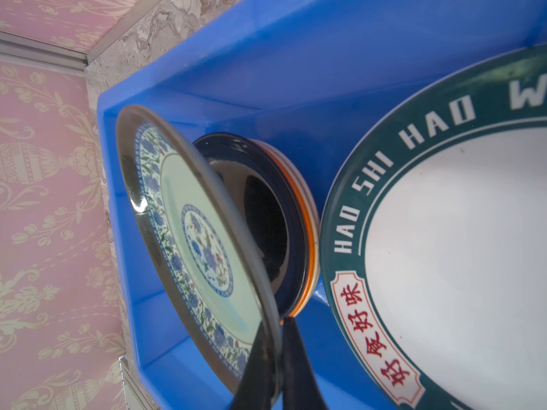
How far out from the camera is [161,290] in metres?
0.236

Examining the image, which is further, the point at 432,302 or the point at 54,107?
the point at 54,107

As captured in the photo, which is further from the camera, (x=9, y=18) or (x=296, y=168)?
(x=9, y=18)

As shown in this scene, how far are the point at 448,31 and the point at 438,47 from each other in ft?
0.038

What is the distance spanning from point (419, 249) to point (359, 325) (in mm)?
60

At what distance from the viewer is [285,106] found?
0.173m

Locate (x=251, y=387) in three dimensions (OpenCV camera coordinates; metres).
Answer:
(-0.006, 0.045, 0.062)

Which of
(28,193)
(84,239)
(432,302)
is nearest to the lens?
(432,302)

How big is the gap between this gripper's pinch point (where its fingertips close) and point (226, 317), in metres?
0.061

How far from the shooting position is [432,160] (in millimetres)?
115

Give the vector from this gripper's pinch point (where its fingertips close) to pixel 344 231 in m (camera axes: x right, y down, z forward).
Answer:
(0.046, -0.032, 0.054)

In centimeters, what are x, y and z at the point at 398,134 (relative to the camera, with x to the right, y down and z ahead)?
(6.5, -3.4, 11.8)

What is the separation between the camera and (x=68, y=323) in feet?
1.884

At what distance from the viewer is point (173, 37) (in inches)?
10.57

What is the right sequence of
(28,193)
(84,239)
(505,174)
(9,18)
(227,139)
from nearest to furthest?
(505,174) < (227,139) < (9,18) < (28,193) < (84,239)

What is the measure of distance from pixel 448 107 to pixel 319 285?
140 mm

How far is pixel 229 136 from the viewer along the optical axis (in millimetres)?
165

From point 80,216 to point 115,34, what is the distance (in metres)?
0.400

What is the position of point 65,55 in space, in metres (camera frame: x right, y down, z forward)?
(-0.443, -0.300, 0.489)

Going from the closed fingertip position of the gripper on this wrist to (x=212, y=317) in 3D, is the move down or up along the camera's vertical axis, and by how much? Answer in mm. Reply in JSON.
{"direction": "down", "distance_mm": 23}

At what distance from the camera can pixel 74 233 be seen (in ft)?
1.845

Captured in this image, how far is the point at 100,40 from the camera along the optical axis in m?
0.447

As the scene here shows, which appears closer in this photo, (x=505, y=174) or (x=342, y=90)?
(x=505, y=174)

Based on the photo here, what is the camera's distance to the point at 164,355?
0.238m

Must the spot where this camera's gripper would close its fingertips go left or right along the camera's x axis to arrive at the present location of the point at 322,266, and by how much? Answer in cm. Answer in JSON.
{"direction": "right", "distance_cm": 3.3}

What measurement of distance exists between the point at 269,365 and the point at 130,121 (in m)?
0.122

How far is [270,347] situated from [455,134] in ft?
0.388
